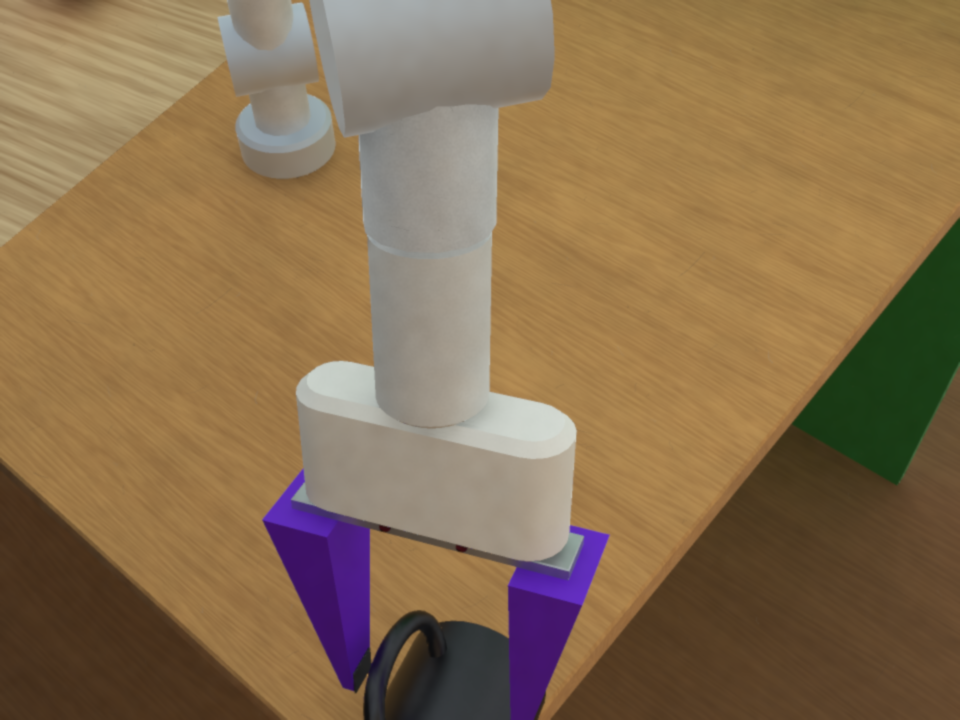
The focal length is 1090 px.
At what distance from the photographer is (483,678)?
0.540 metres

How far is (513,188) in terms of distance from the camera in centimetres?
89.7

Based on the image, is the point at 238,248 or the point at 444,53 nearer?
the point at 444,53

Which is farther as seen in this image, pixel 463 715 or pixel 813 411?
pixel 813 411

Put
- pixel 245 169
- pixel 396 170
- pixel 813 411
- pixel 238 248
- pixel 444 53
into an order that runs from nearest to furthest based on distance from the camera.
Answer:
1. pixel 444 53
2. pixel 396 170
3. pixel 238 248
4. pixel 245 169
5. pixel 813 411

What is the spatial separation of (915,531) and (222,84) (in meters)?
1.228

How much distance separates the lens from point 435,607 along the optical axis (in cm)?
66.3

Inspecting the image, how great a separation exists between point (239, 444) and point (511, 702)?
32.7cm

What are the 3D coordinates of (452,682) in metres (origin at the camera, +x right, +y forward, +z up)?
(-0.013, 0.535, -0.158)

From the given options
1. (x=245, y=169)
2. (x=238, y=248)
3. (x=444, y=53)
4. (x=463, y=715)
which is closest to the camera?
(x=444, y=53)

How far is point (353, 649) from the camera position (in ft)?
1.683

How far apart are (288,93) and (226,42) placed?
0.212ft

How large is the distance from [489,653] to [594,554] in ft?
0.432

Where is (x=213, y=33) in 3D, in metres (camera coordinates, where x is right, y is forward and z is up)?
(-0.254, 1.043, 0.311)

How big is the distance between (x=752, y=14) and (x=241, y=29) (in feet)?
1.643

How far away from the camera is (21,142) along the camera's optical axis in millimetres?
947

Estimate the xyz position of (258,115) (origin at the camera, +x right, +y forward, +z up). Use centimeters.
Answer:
(-17.8, 88.2, 19.7)

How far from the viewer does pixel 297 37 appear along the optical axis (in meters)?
0.828

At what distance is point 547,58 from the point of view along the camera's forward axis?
0.331m

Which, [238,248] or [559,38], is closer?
[238,248]

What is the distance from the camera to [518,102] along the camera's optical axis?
35.4 cm

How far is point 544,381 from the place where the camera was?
2.525ft

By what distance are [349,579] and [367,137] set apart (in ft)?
0.720
